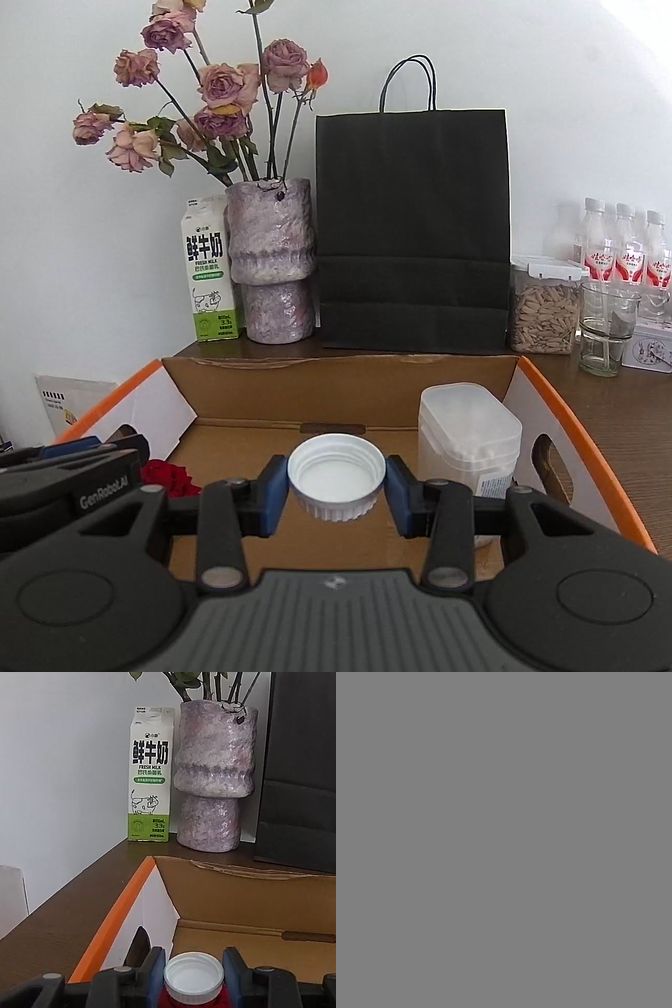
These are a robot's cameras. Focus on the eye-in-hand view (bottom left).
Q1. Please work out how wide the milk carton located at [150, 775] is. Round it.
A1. 7 cm.

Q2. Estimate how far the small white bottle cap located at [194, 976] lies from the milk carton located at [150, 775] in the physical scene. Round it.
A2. 45 cm.

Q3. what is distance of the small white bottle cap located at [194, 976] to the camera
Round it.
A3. 13 cm.

